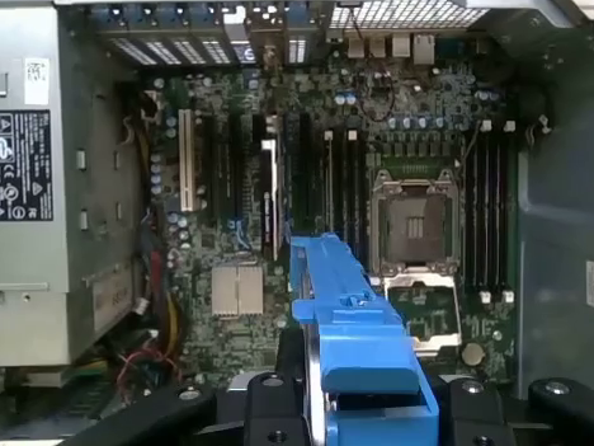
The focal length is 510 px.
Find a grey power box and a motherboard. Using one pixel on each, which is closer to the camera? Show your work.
Grey power box: pixel (43, 179), depth ≈ 29.0 cm
Motherboard: pixel (382, 153), depth ≈ 44.1 cm
Comparison: 29.0 < 44.1
Closer to the camera: grey power box
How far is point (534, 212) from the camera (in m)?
0.426
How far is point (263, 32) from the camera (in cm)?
32.9
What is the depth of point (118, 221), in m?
0.379
